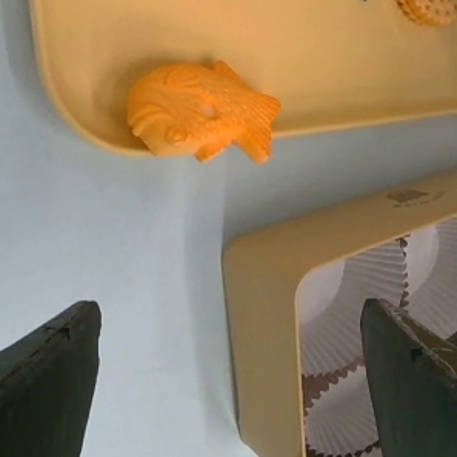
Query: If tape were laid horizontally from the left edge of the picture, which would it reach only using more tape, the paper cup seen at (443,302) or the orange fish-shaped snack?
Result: the paper cup
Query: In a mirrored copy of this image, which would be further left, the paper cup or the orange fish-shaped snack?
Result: the paper cup
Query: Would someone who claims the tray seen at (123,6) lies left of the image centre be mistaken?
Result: no
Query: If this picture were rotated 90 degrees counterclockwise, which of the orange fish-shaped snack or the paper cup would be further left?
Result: the orange fish-shaped snack
